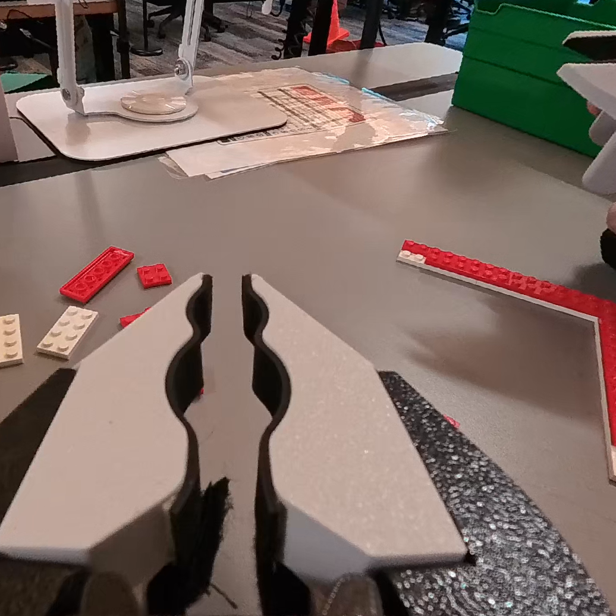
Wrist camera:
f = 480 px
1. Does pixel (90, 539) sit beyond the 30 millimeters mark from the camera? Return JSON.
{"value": true}
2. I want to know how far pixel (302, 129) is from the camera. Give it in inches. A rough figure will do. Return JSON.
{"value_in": 19}
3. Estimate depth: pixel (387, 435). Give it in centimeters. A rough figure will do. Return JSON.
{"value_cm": 8}
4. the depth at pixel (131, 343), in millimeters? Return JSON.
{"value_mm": 97}
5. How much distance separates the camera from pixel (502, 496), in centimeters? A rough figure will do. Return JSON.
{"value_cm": 8}
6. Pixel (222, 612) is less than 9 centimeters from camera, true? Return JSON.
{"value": false}
